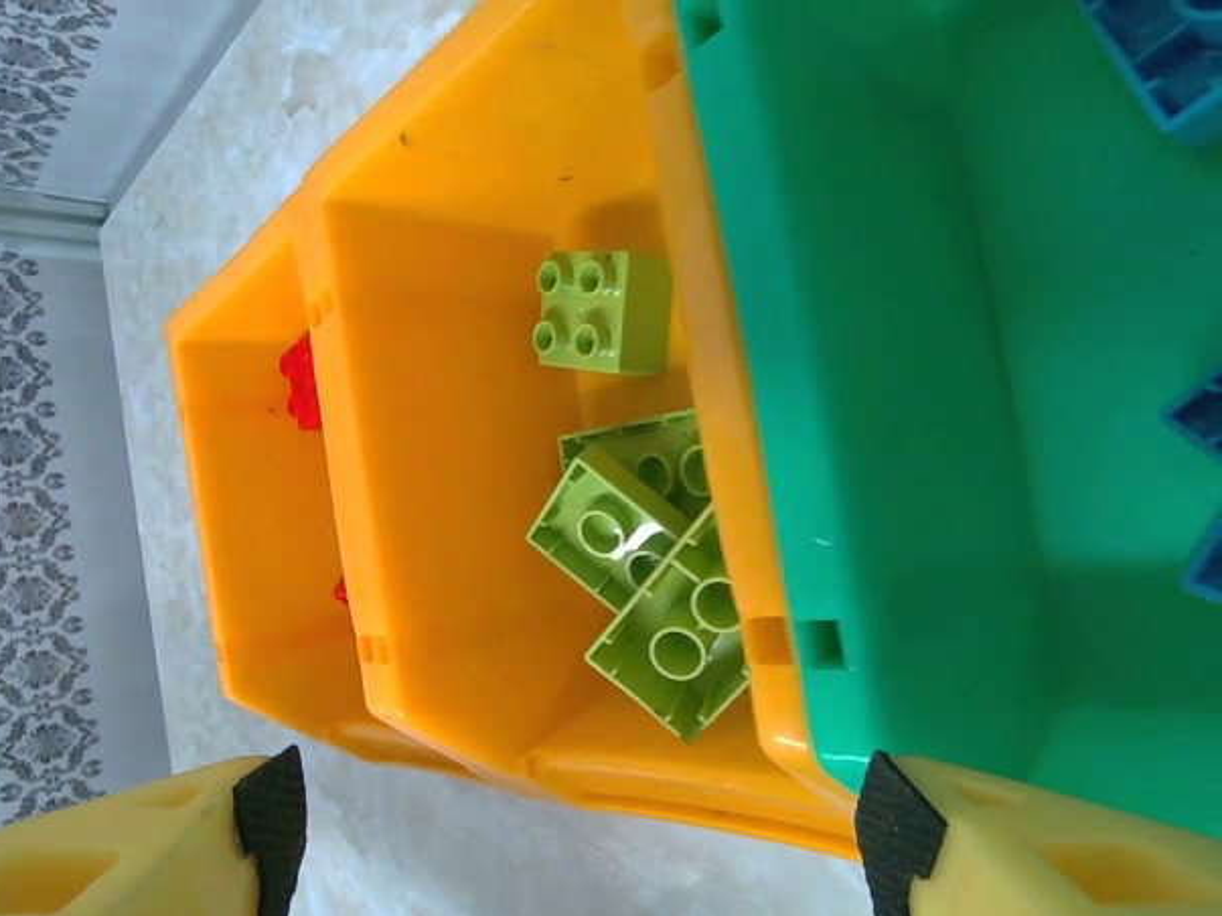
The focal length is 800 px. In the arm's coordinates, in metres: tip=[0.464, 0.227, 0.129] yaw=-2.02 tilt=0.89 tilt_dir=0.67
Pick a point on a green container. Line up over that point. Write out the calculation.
Green container: pixel (971, 242)
Spot straight below the gripper: (760, 717)
Offset right in the picture ≈ 0.000 m
Offset up in the picture ≈ 0.078 m
Picture right, in the arm's axes = (cos(yaw), sin(yaw)) = (cos(-2.02), sin(-2.02)) = (-0.434, -0.901)
Picture up, in the arm's axes = (-sin(yaw), cos(yaw)) = (0.901, -0.434)
Move = offset right × picture right + offset up × picture up = 0.000 × (-0.434, -0.901) + 0.078 × (0.901, -0.434) = (0.070, -0.034) m
Goal = tip + move = (0.464, 0.227) + (0.070, -0.034) = (0.534, 0.193) m
Length of the move = √(0.070² + (-0.034)²) = 0.078 m
Lined up before moving (within 0.02 m)? 0.078 ≥ 0.02, so no
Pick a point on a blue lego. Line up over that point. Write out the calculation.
Blue lego: pixel (1166, 41)
Spot straight below the gripper: (760, 717)
Offset right in the picture ≈ 0.032 m
Offset up in the picture ≈ 0.101 m
Picture right, in the arm's axes = (cos(yaw), sin(yaw)) = (cos(-2.02), sin(-2.02)) = (-0.434, -0.901)
Picture up, in the arm's axes = (-sin(yaw), cos(yaw)) = (0.901, -0.434)
Move = offset right × picture right + offset up × picture up = 0.032 × (-0.434, -0.901) + 0.101 × (0.901, -0.434) = (0.077, -0.073) m
Goal = tip + move = (0.464, 0.227) + (0.077, -0.073) = (0.541, 0.154) m
Length of the move = √(0.077² + (-0.073)²) = 0.106 m
Lined up before moving (within 0.02 m)? 0.106 ≥ 0.02, so no
